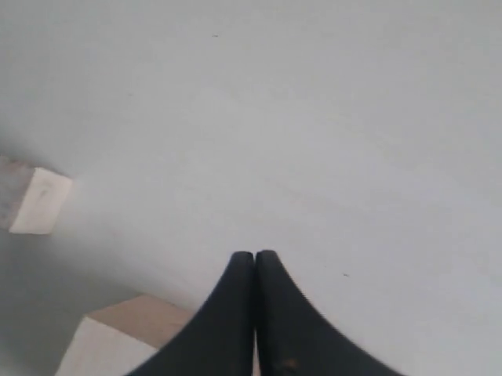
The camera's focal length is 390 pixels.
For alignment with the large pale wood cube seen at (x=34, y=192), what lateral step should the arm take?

Left by 0.126 m

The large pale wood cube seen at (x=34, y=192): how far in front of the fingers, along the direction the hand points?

0.111 m

